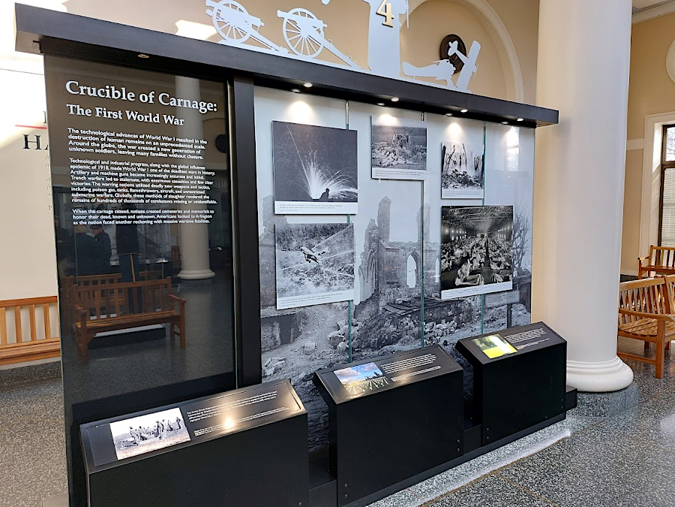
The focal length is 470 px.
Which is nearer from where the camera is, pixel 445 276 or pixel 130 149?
pixel 130 149

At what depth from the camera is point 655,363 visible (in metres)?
4.72

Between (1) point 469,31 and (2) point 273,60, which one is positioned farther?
(1) point 469,31

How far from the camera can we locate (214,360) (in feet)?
8.52

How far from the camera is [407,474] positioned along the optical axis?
286 centimetres

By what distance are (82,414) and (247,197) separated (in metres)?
1.34

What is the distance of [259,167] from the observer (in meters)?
2.70

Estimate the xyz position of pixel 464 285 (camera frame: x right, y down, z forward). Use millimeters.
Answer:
(1013, 257, 3732)

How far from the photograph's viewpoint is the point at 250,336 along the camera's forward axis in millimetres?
2633

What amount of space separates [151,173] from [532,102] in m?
8.17

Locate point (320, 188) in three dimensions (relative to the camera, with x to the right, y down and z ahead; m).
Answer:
(-0.11, -0.41, 2.93)

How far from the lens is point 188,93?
7.91 ft

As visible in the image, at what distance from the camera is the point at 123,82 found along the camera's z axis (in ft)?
7.33

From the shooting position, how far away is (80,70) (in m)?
2.13

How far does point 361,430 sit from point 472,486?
85 centimetres

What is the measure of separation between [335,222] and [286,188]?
419 mm

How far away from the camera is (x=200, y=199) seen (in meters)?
2.46

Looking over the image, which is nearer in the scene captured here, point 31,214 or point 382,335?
point 382,335

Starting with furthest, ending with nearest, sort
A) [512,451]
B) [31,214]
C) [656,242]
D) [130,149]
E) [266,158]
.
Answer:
[656,242] > [31,214] > [512,451] > [266,158] > [130,149]

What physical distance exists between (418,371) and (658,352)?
314 centimetres

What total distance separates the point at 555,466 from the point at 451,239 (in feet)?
5.56

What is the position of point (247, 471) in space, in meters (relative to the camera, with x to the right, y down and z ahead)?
(-0.43, 1.04, 2.24)

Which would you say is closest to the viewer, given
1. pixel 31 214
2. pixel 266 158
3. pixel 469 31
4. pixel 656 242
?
pixel 266 158
